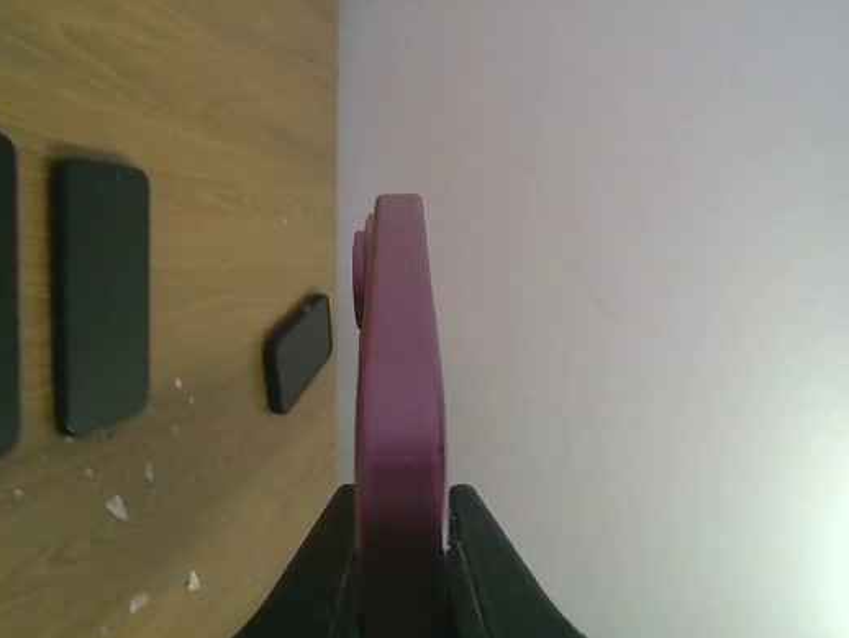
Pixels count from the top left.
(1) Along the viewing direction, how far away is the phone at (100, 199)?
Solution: about 343 millimeters
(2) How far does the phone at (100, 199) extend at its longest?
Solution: about 144 millimeters
